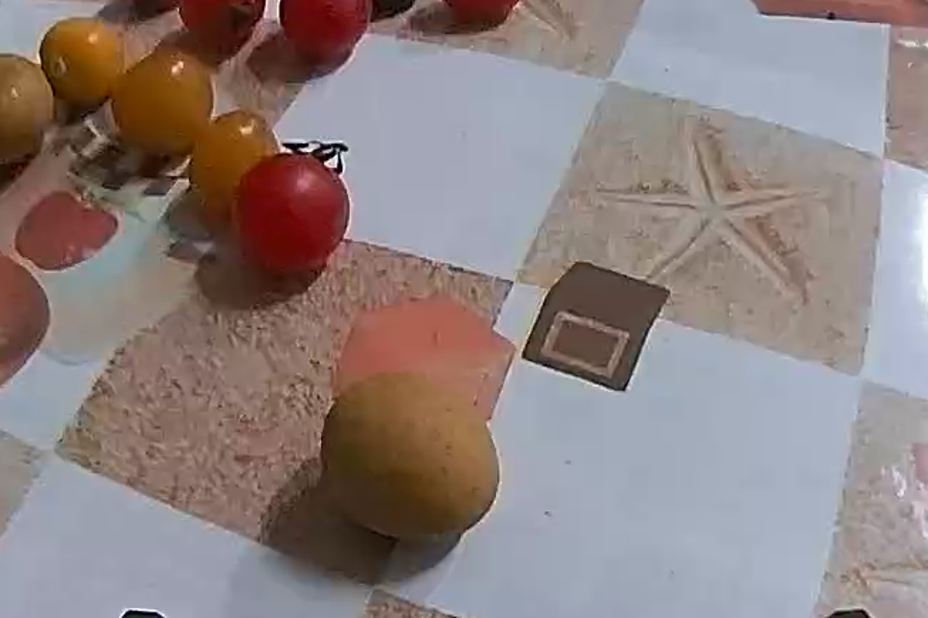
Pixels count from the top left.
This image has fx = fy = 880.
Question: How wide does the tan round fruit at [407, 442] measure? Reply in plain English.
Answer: 2.5 cm wide.

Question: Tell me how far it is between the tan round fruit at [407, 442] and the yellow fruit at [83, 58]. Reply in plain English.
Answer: Roughly 13.3 cm.

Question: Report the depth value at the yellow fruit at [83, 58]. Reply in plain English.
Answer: I'd say 17.7 cm.

